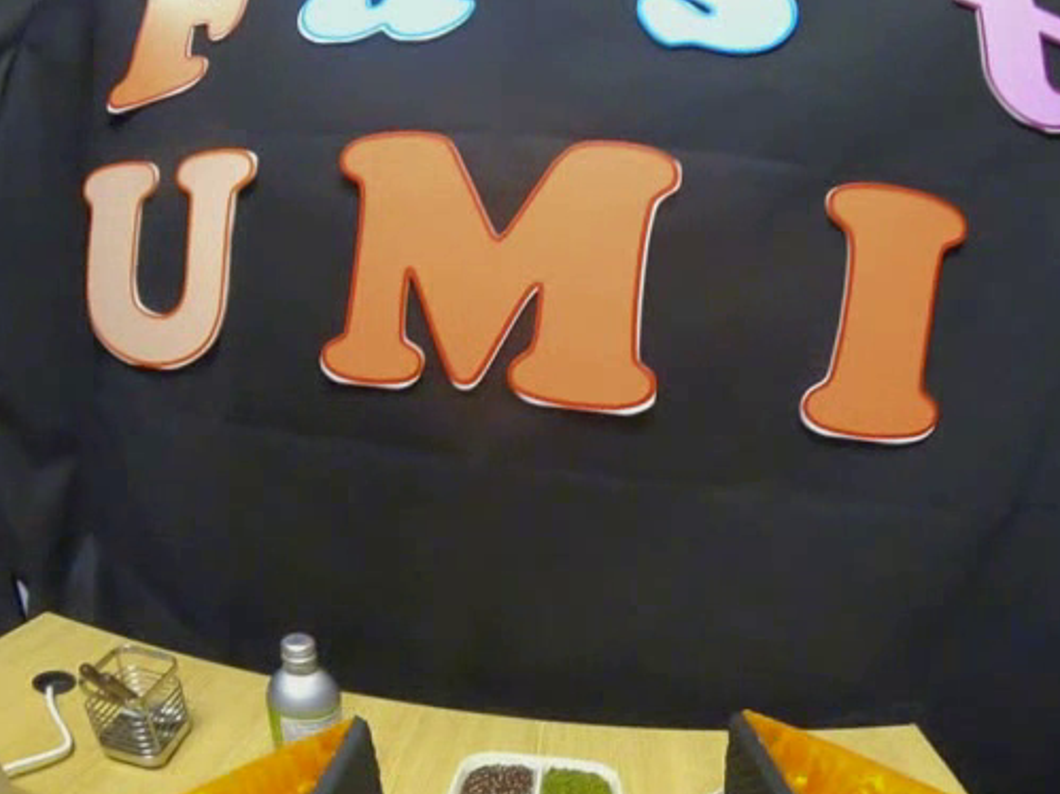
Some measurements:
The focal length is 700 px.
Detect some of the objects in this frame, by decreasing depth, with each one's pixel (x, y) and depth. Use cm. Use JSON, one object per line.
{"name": "orange letter", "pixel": [115, 196], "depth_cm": 75.9}
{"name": "orange letter", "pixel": [578, 240], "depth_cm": 67.1}
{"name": "orange letter", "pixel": [899, 238], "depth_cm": 63.9}
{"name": "metal wire basket", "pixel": [147, 729], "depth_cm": 51.6}
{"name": "silver bottle", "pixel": [302, 697], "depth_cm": 48.1}

